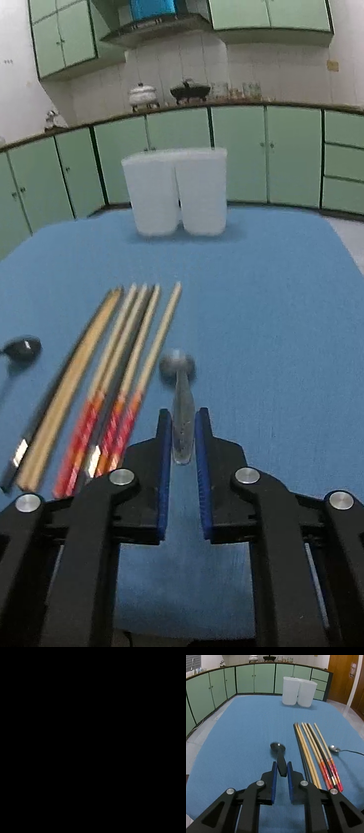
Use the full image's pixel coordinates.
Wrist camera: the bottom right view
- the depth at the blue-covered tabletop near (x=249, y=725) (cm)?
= 29.6
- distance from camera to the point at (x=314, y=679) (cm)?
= 156.0
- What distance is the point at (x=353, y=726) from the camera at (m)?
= 1.305
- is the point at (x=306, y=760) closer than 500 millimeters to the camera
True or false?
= true
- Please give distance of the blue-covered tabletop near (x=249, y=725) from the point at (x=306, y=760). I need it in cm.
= 19.7
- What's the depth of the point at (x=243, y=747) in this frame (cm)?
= 23.3
